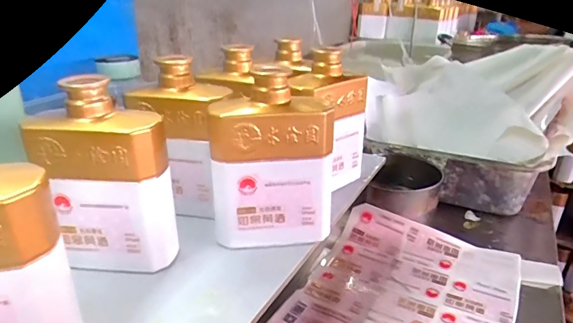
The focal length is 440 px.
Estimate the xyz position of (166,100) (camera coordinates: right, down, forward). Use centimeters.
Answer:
(-11.9, -6.0, 43.1)

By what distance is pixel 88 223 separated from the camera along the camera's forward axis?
0.370m

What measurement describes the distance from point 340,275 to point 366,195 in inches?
4.86

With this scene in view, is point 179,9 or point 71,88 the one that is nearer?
point 71,88

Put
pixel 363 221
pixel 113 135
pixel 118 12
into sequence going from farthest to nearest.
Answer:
pixel 118 12, pixel 363 221, pixel 113 135

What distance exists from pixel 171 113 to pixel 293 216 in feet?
0.519

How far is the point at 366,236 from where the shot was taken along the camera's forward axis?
0.640m

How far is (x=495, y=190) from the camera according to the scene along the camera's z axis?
2.221 ft

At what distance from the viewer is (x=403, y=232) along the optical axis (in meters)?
0.631

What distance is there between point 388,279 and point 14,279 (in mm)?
430

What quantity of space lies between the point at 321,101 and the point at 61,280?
291 millimetres

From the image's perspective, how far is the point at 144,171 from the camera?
35.0cm

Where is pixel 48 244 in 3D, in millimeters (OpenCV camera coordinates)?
(-143, 50, 263)

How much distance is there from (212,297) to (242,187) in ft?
0.374

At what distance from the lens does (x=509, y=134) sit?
2.229ft

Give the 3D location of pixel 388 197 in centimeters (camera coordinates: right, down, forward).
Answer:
(14.6, 5.1, 62.2)

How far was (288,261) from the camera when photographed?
0.435 metres

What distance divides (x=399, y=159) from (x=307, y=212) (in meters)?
0.355

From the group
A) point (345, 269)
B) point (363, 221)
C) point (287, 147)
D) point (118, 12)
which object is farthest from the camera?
point (118, 12)

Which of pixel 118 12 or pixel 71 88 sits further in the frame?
pixel 118 12

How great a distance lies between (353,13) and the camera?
1.439m

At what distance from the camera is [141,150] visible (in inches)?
13.56

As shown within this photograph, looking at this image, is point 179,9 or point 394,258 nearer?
point 394,258
